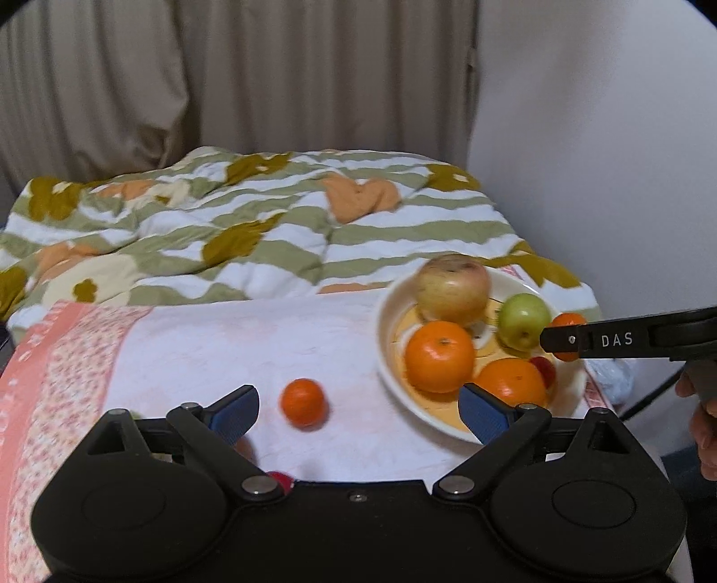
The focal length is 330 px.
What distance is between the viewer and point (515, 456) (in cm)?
7.2

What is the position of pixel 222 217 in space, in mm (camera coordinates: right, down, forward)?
(-362, -253, 811)

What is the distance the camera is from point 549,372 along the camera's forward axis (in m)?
0.252

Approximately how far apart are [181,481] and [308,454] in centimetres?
19.0

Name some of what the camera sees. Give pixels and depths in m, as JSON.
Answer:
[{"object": "towel", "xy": [202, 341], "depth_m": 0.302}, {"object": "loose mandarin", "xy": [304, 402], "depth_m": 0.234}]

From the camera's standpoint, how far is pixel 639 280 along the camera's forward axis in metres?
0.558

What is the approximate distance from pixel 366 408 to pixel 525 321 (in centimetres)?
15.9

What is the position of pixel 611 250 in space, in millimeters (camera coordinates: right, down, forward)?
(618, -153, 634)

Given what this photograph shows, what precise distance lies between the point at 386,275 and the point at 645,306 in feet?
1.985

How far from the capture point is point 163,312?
1.154ft

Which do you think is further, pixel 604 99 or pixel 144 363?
pixel 604 99

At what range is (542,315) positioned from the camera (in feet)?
0.894

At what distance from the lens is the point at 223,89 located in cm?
99.8

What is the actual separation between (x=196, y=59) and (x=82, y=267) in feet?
2.853

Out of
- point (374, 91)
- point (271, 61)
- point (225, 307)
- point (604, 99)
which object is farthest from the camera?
point (374, 91)

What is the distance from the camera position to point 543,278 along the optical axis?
1.710 feet

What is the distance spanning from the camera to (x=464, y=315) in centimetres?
28.3

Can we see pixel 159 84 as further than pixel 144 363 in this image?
Yes
